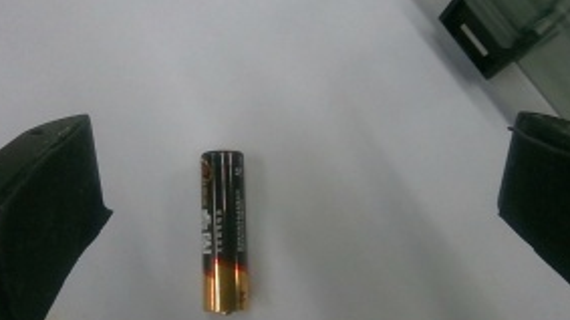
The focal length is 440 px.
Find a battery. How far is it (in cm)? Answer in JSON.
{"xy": [224, 232], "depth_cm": 13.4}
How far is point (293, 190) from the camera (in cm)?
14.7
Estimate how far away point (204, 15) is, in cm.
16.3
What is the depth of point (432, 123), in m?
0.145
